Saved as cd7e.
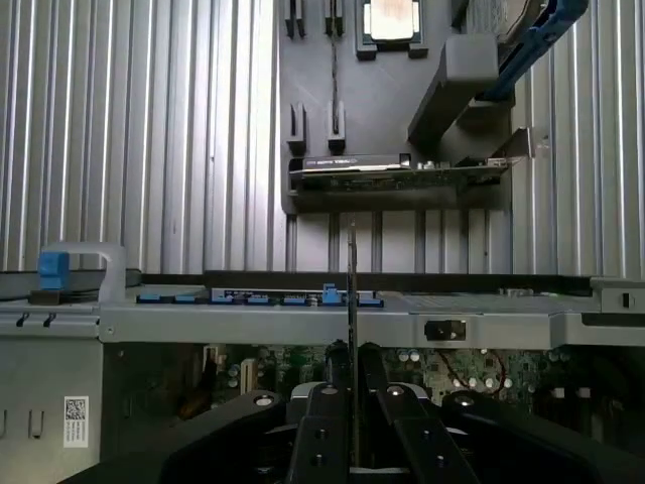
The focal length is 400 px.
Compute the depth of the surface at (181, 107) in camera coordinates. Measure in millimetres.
375 mm.
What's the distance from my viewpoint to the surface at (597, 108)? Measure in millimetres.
361 mm.
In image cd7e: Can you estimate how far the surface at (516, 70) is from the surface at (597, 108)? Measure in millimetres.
149 mm.
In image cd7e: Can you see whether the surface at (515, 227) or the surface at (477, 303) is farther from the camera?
The surface at (515, 227).
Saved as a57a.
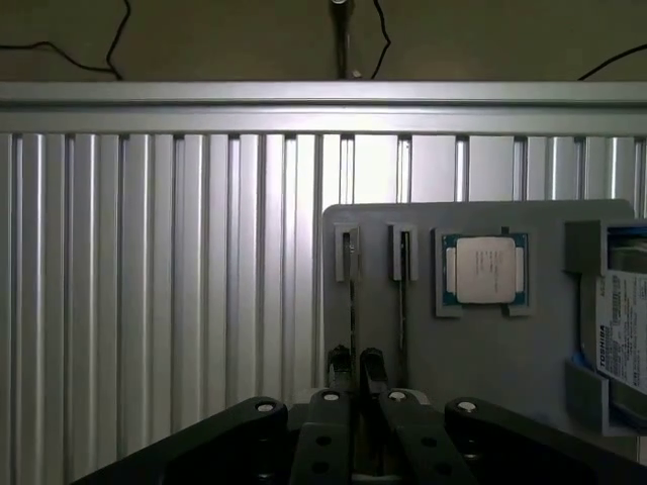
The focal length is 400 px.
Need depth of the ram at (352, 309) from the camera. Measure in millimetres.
266 mm.
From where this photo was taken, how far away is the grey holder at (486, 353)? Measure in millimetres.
265 mm.
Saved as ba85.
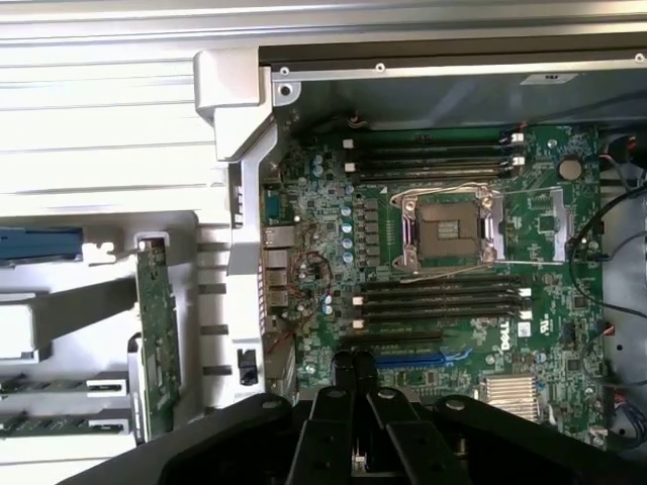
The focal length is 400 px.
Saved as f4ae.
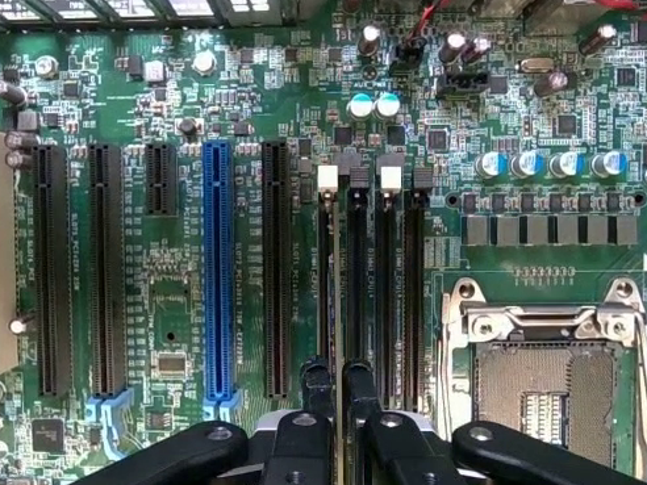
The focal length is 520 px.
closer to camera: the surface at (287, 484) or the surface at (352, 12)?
The surface at (287, 484).
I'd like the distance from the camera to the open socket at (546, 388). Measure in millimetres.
189 mm.
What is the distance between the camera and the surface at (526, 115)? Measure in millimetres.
187 mm.
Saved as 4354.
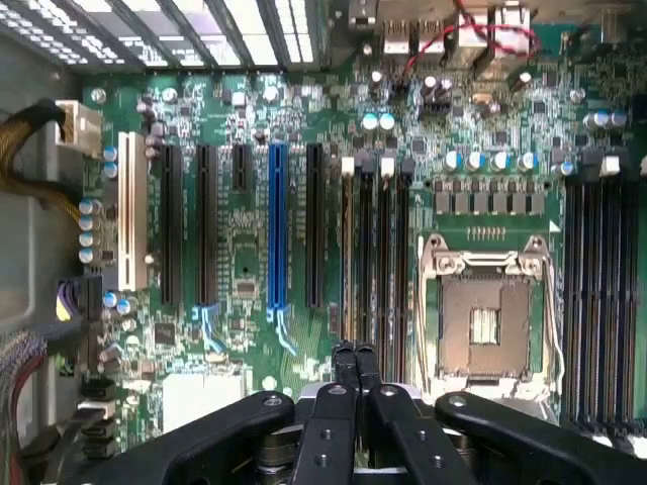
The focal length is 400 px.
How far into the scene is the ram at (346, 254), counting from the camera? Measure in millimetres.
223 mm.
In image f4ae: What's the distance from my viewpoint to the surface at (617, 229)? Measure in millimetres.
184 mm.
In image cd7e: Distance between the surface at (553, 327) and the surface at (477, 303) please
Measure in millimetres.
52 mm.
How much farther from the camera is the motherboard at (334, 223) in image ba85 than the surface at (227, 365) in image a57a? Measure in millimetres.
78 mm.
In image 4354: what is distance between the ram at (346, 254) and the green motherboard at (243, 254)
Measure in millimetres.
58 mm.
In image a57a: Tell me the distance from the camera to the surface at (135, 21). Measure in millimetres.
945 mm.
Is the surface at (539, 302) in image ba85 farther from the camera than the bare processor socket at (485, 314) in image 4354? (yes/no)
Yes.
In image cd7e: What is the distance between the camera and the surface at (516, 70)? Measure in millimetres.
272 mm.
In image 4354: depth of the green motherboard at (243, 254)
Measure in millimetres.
228 mm.
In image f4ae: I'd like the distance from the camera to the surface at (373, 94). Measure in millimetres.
186 mm.
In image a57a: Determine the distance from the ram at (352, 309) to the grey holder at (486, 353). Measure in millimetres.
95 mm.
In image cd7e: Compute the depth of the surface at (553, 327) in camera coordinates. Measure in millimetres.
192 mm.
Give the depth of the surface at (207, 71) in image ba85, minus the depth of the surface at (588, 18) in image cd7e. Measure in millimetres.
-158 mm.
